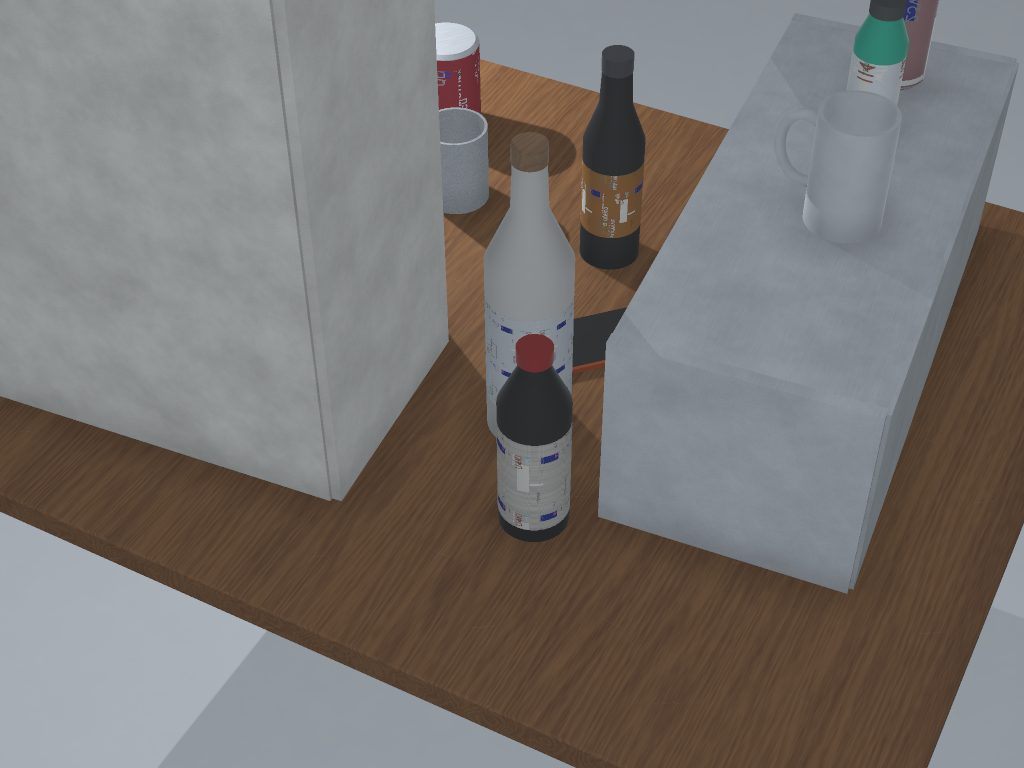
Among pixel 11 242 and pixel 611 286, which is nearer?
pixel 11 242

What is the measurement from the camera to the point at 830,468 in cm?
122.0

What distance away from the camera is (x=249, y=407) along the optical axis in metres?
1.340

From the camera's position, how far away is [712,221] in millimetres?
1340

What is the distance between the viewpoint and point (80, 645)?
2.403 meters

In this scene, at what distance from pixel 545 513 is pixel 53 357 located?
45.6 cm

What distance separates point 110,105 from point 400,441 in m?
0.413

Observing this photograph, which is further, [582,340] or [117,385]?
[582,340]

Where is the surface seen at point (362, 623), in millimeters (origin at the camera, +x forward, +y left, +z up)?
(1283, 120, -192)

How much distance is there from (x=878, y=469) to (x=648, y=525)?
0.719 feet

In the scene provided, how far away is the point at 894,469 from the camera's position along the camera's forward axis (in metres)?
1.396

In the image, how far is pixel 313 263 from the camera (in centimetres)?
120.0

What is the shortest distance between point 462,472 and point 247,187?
1.165 feet

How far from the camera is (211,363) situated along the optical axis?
1.322 m

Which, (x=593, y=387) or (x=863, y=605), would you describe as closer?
(x=863, y=605)

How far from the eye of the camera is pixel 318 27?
1104 millimetres

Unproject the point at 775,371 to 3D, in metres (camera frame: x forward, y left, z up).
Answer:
(1.205, -0.198, 0.009)
